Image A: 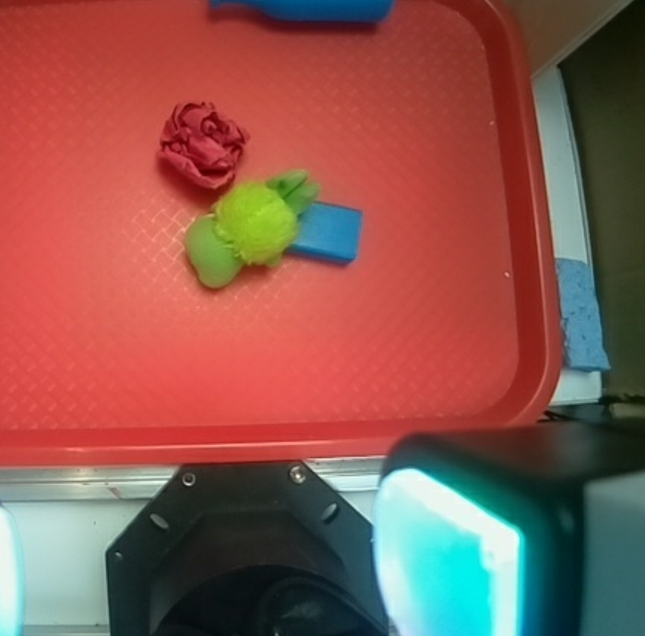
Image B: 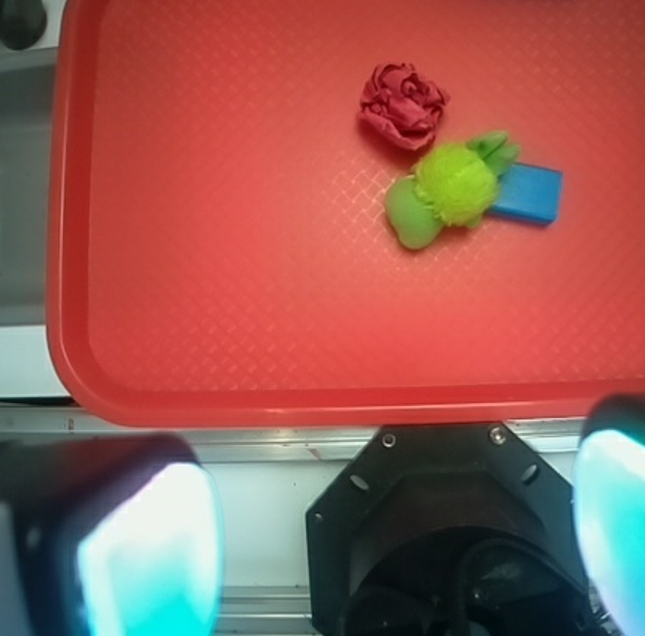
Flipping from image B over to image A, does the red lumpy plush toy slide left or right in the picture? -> left
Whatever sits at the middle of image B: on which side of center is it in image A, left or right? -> left
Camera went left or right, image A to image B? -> left
